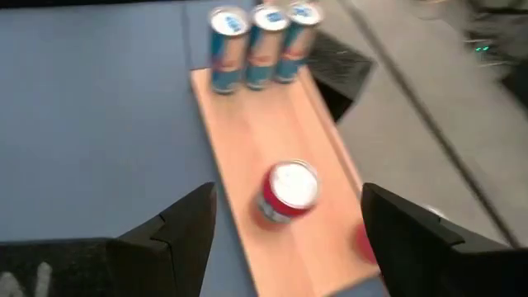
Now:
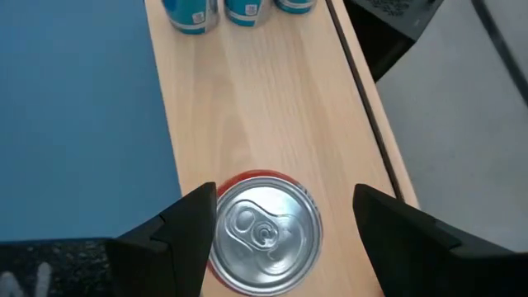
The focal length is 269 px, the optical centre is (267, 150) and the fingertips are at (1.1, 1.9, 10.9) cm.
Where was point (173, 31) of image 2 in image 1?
[213, 93]
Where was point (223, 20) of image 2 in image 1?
[242, 87]
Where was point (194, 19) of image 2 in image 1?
[227, 86]
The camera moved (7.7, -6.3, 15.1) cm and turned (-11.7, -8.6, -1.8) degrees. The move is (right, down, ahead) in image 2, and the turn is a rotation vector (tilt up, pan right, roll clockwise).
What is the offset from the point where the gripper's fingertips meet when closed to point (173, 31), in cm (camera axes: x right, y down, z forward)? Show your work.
In image 1: (213, 93)
Lens distortion: small
Without the rotation = (213, 93) rotated by (11.7, 8.6, 1.8) degrees = (255, 33)
Parallax in x = 255 − 173 = 82 px
Pixels from centre = 255 − 267 = -12 px
Depth = (focal length × move right − pixels from centre × move ahead) / parallax = (269 × 7.7 − (-12) × 15.1) / 82 = (2071.3 − (-181.2)) / 82 = 2252.5 / 82 = 27.5 cm
Right of the camera = (x − centre x) × depth / focal length = (173 − 267) × 27.5 / 269 = -9.6 cm
Down from the camera = (y − centre y) × depth / focal length = (31 − 150) × 27.5 / 269 = -12.2 cm
Offset = (right, down, depth) − fingertips = (-9.6, -12.2, 27.5) − (1.1, 1.9, 10.9) = (-10.7, -14.1, 16.6) cm
Would closing now pinch that exact spot? no
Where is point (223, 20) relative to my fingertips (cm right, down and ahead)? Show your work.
In image 1: (242, 87)
Lens distortion: small
Without the rotation = (242, 87) rotated by (11.7, 8.6, 1.8) degrees = (285, 25)
Parallax in x = 285 − 223 = 62 px
Pixels from centre = 285 − 267 = 18 px
Depth = (focal length × move right − pixels from centre × move ahead) / parallax = (269 × 7.7 − 18 × 15.1) / 62 = (2071.3 − 271.8) / 62 = 1799.5 / 62 = 29.0 cm
Right of the camera = (x − centre x) × depth / focal length = (223 − 267) × 29.0 / 269 = -4.7 cm
Down from the camera = (y − centre y) × depth / focal length = (20 − 150) × 29.0 / 269 = -14.0 cm
Offset = (right, down, depth) − fingertips = (-4.7, -14.0, 29.0) − (1.1, 1.9, 10.9) = (-5.8, -15.9, 18.1) cm
Would closing now pinch that exact spot? no
